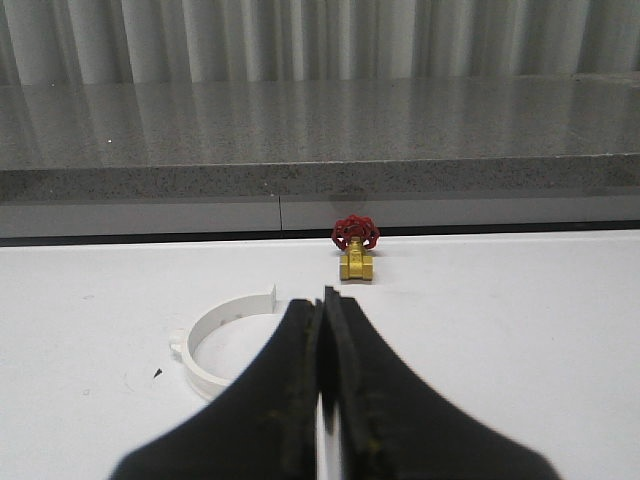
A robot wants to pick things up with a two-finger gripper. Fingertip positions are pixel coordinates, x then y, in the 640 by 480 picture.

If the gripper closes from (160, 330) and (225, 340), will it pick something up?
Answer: Yes

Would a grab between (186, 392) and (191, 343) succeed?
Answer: No

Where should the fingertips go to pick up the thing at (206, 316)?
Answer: [[158, 341], [216, 341]]

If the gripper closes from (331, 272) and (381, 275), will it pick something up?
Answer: Yes

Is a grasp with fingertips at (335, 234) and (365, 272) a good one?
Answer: No

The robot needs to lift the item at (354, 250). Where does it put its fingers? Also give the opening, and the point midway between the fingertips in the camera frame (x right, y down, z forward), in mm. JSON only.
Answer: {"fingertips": [[326, 264], [388, 269]], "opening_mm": 65, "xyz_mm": [38, 51, 511]}

